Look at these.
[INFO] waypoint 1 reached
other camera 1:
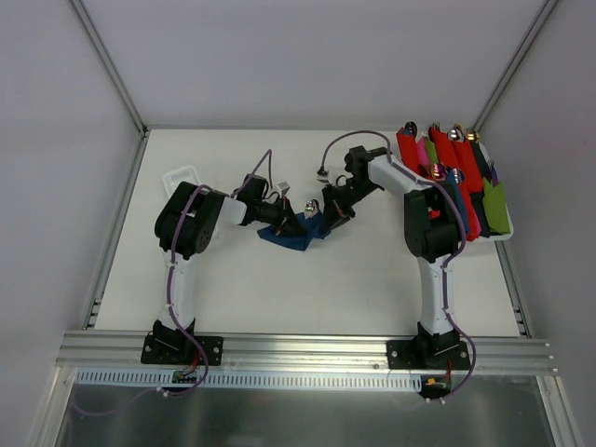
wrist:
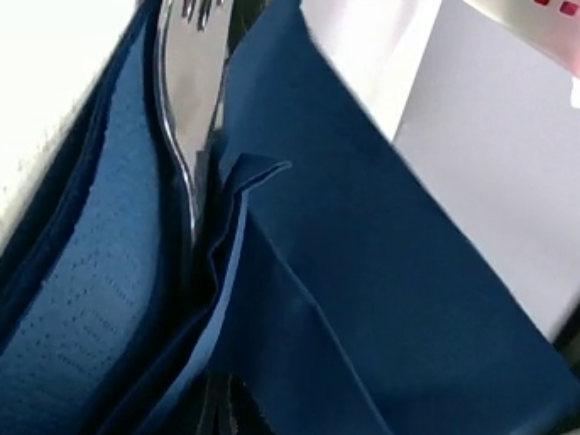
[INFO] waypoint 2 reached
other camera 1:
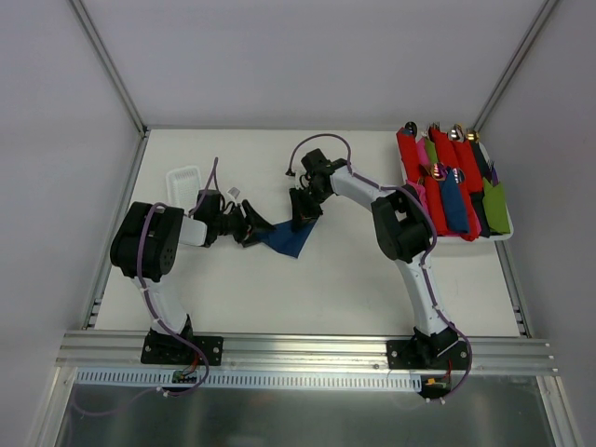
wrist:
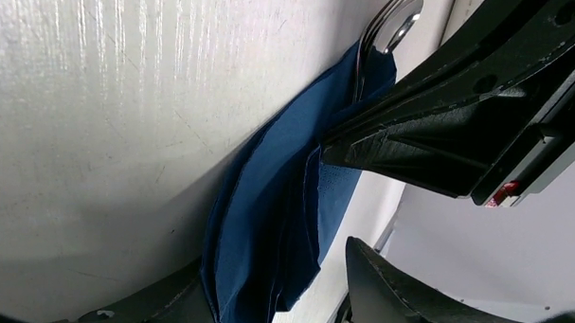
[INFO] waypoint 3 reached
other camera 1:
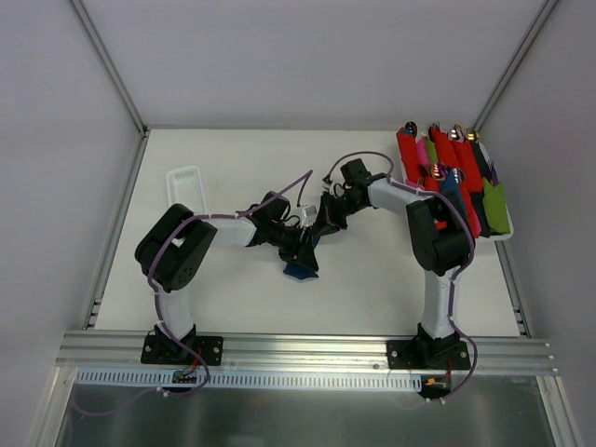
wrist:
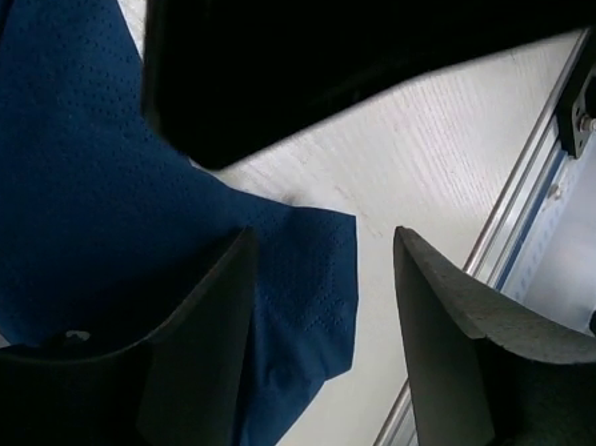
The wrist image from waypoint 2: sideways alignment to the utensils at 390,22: right 5.5 centimetres
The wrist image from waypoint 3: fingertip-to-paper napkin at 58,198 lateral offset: left 5.5 centimetres
